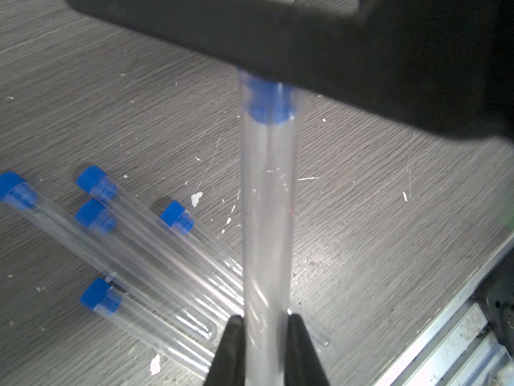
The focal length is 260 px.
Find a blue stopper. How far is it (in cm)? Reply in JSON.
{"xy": [95, 296], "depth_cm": 16.6}
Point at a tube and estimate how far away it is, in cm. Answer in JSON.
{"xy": [187, 226], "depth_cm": 18.5}
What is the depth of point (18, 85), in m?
0.169
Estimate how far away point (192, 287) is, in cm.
18.4
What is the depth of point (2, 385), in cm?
15.1
